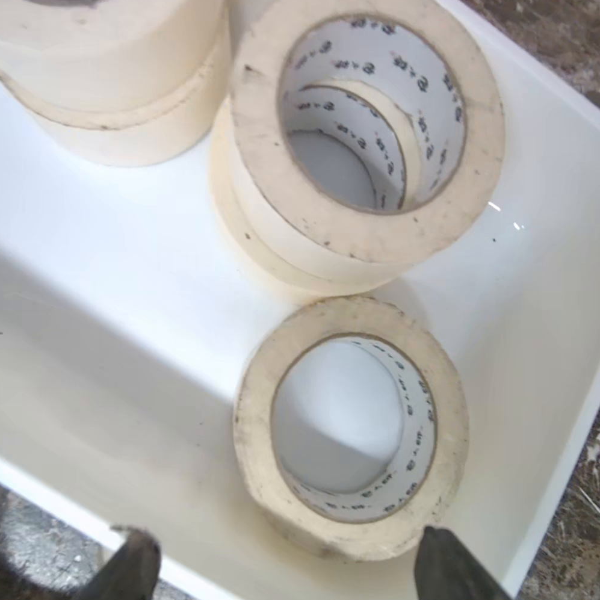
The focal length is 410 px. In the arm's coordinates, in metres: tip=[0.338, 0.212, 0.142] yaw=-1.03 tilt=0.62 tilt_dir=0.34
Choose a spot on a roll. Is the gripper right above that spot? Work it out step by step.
Roll: at (370, 523)
Going straight down, the gripper lands at: (264, 472)
Error right in the image ≈ 0.049 m
Error up in the image ≈ -0.023 m
Image right, in the arm's axes = (cos(yaw), sin(yaw)) = (cos(-1.03), sin(-1.03)) = (0.515, -0.857)
Image up, in the arm's axes = (-sin(yaw), cos(yaw)) = (0.857, 0.515)
Move = error right · image right + error up · image up = 0.049 · (0.515, -0.857) + (-0.023) · (0.857, 0.515) = (0.006, -0.054) m
New position = tip + move = (0.338, 0.212) + (0.006, -0.054) = (0.344, 0.158) m
Length of the move = √(0.006² + (-0.054)²) = 0.054 m
Lined up (within 0.02 m)? 0.054 ≥ 0.02, so no
